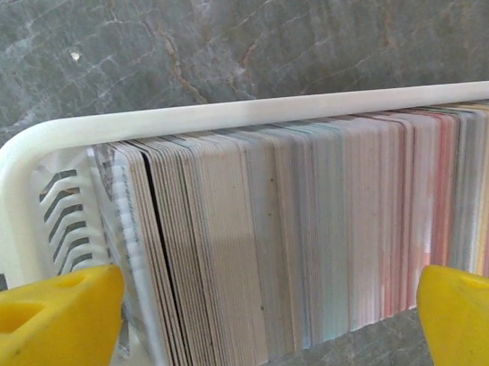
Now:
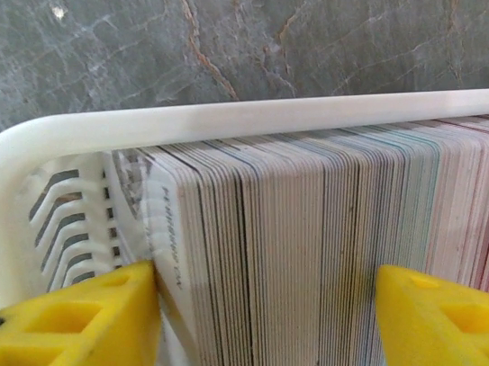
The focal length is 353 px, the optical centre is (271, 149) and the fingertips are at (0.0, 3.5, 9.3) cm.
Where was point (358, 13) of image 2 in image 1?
[306, 39]
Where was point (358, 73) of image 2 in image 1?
[311, 86]
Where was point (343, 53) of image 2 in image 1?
[297, 71]
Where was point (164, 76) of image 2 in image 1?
[154, 98]
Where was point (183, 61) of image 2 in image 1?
[168, 85]
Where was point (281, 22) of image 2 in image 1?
[244, 51]
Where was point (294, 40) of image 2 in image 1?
[255, 64]
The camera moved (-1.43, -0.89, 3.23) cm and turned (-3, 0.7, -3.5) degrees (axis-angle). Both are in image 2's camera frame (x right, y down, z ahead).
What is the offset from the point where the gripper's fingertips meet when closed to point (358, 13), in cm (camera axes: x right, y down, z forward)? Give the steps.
In image 1: (306, 39)
Lens distortion: small
With the camera's turn undone = (306, 39) rotated by (3, -0.7, 3.5) degrees = (310, 21)
Disparity in x = 310 - 358 = -48 px
Pixels from centre = 310 - 271 = 39 px
Depth = (focal length * move right - pixels from centre * move ahead) / disparity = (353 * (-1.43) - 39 * 3.23) / (-48) = (-504.79 - 125.97) / (-48) = -630.76 / (-48) = 13.1 cm
Right of the camera = (x - centre x) * depth / focal length = (358 - 271) * 13.1 / 353 = 3.2 cm
Down from the camera = (y - centre y) * depth / focal length = (13 - 149) * 13.1 / 353 = -5.0 cm
Offset = (right, down, depth) - fingertips = (3.2, -5.0, 13.1) - (0.0, 3.5, 9.3) = (3.2, -8.5, 3.8) cm
Between the fingers? no
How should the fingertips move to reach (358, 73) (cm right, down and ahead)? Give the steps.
In image 1: (311, 86)
Lens distortion: small
With the camera's turn undone = (311, 86) rotated by (3, -0.7, 3.5) degrees = (311, 69)
Disparity in x = 311 - 358 = -47 px
Pixels from centre = 311 - 271 = 40 px
Depth = (focal length * move right - pixels from centre * move ahead) / disparity = (353 * (-1.43) - 40 * 3.23) / (-47) = (-504.79 - 129.2) / (-47) = -633.99 / (-47) = 13.5 cm
Right of the camera = (x - centre x) * depth / focal length = (358 - 271) * 13.5 / 353 = 3.3 cm
Down from the camera = (y - centre y) * depth / focal length = (73 - 149) * 13.5 / 353 = -2.9 cm
Offset = (right, down, depth) - fingertips = (3.3, -2.9, 13.5) - (0.0, 3.5, 9.3) = (3.3, -6.4, 4.2) cm
Between the fingers? no
